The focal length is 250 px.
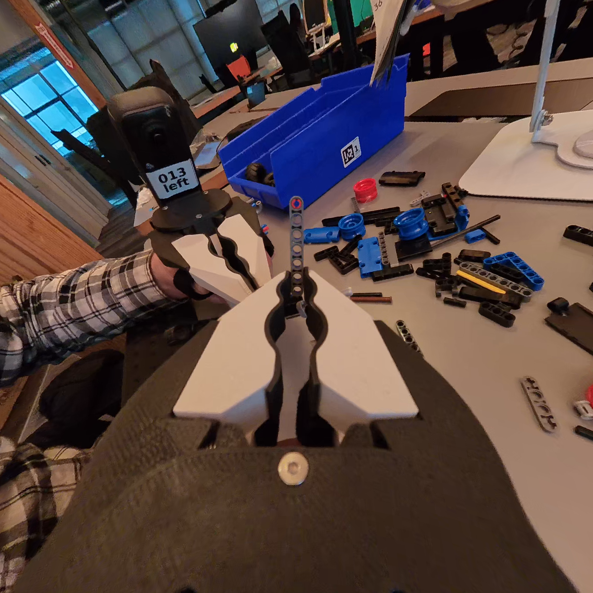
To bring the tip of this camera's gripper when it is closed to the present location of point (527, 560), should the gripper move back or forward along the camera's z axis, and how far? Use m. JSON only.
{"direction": "back", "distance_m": 0.111}

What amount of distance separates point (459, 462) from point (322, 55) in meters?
2.898

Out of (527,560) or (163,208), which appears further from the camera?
(163,208)

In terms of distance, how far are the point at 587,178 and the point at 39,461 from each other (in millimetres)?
567

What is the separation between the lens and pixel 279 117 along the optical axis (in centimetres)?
50.7

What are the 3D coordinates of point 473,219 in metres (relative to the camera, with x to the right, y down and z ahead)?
(0.184, -0.080, 0.258)

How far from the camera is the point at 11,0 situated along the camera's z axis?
294.0 cm

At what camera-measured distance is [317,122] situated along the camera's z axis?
0.341 m

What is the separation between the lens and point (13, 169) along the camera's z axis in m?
3.135

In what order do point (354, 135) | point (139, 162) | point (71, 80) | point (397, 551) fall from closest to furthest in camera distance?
point (397, 551) < point (139, 162) < point (354, 135) < point (71, 80)

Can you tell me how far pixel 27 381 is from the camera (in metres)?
1.750

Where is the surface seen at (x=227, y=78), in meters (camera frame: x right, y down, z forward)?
(-1.013, -3.196, 3.649)

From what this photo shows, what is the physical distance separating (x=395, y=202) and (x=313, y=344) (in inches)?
8.86

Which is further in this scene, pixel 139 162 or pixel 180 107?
pixel 180 107

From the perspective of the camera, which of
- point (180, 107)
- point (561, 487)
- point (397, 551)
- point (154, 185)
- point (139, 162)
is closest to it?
point (397, 551)

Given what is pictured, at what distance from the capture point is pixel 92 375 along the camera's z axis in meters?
0.465

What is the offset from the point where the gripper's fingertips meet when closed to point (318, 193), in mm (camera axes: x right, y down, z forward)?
(36, -155, 256)

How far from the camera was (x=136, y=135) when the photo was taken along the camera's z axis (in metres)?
0.178

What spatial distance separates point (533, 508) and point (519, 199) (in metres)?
0.263

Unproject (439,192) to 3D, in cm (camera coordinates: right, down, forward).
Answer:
(17.6, -12.8, 30.6)

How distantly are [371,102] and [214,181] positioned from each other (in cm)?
41.7

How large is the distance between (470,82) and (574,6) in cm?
154.1

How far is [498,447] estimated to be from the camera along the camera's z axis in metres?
0.143

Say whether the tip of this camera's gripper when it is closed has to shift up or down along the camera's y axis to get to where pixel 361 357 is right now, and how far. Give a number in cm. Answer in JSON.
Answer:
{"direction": "down", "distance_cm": 3.4}

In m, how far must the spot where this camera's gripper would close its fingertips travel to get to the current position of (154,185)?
0.163

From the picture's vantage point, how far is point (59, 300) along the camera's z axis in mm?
313

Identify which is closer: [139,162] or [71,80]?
[139,162]
